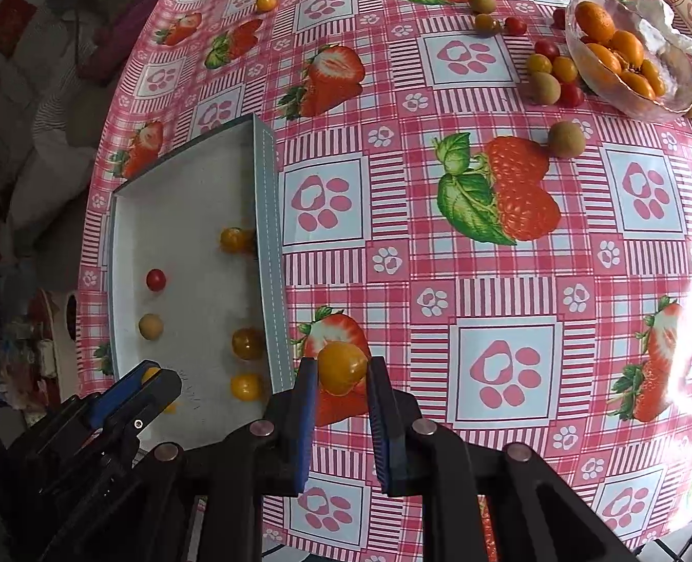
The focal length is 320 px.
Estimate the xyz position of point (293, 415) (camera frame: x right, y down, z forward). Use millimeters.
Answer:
(-14, 37, 81)

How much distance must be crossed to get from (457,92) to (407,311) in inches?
6.74

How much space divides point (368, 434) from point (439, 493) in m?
0.17

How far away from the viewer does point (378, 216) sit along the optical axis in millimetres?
216

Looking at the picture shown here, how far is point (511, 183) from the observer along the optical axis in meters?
0.19

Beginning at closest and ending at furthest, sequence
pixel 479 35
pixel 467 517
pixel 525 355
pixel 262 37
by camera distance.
pixel 467 517 < pixel 525 355 < pixel 479 35 < pixel 262 37

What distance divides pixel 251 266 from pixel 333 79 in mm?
178

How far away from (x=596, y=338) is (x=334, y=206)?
20.8 cm

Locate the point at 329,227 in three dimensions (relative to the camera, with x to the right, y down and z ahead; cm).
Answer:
(-1.2, -3.9, 22.8)

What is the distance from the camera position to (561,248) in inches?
6.72

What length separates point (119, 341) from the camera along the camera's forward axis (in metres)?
0.27

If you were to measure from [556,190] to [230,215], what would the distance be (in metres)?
0.26

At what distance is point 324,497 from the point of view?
211mm

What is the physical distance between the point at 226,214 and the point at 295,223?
71 millimetres

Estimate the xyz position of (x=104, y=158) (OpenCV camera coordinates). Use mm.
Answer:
(-304, -158, 292)

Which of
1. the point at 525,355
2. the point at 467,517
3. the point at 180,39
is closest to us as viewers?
the point at 467,517

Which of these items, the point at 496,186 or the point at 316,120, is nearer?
the point at 496,186

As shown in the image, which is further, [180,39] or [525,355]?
[180,39]

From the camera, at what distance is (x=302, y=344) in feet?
0.75

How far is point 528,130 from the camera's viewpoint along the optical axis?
0.18 meters

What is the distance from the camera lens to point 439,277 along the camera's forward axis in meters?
0.20

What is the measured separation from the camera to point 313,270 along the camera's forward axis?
0.23 metres

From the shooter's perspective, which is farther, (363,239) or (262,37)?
(262,37)
